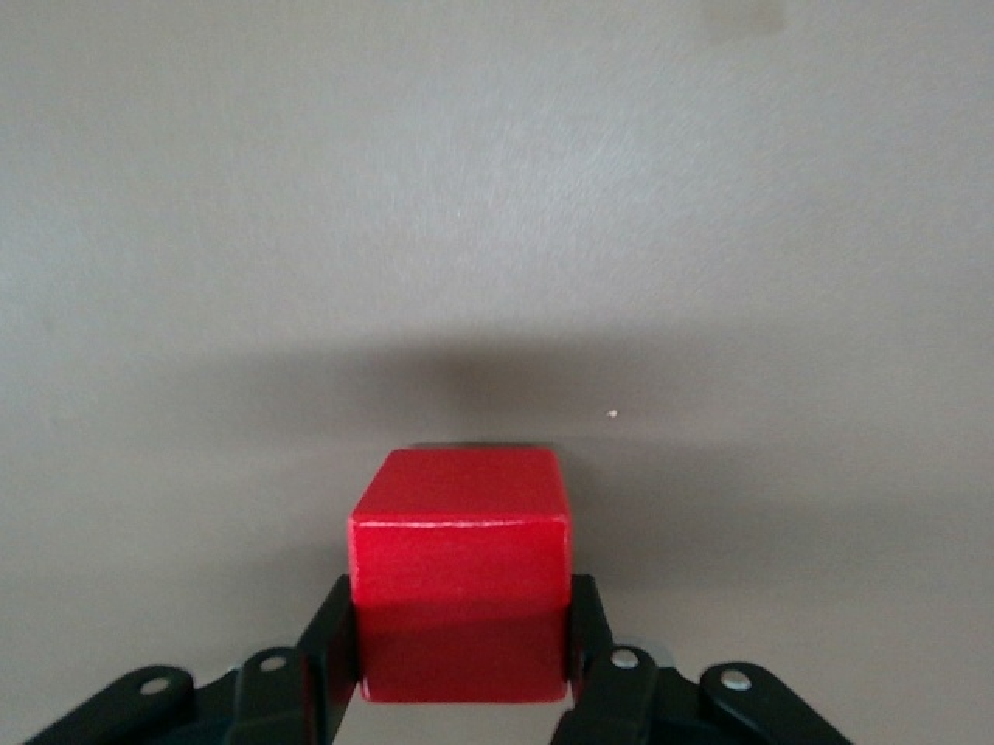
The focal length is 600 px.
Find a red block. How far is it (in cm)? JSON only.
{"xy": [460, 570], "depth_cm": 13.6}
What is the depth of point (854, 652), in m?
0.207
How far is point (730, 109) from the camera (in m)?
0.176
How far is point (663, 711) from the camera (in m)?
0.106
